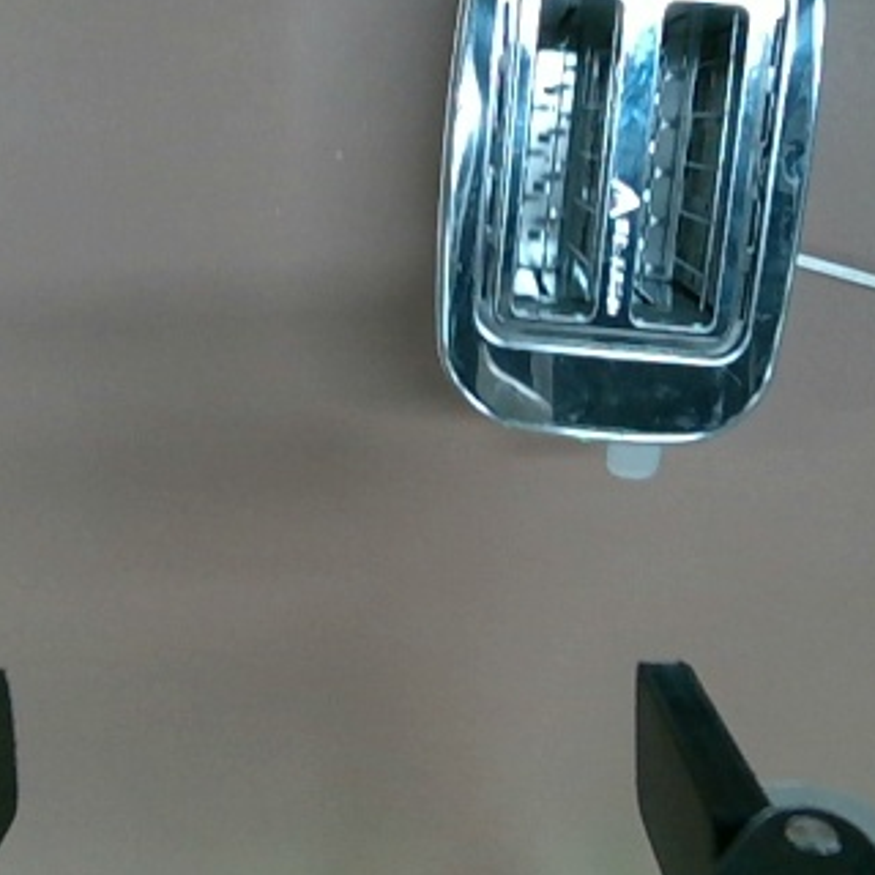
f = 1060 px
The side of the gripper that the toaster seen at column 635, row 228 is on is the right.
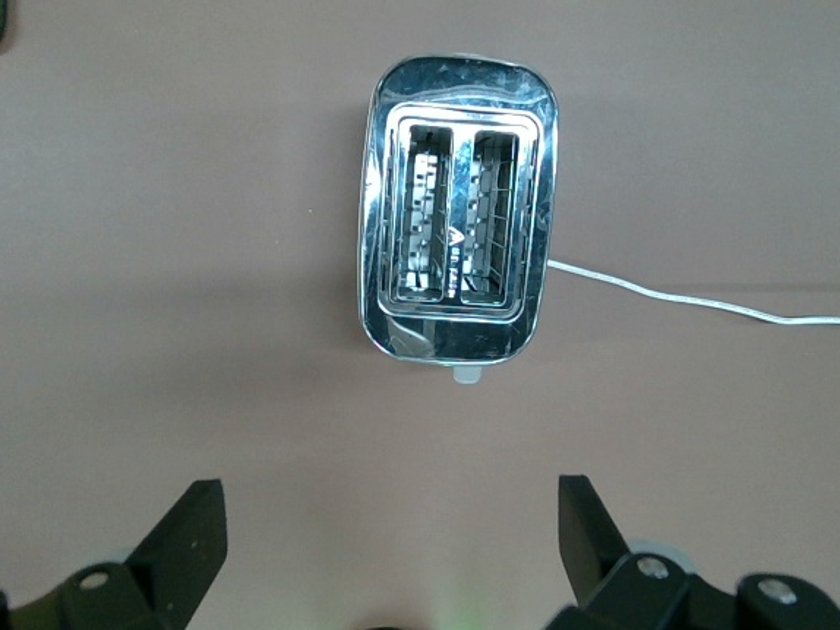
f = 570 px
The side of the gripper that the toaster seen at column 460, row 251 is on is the right.
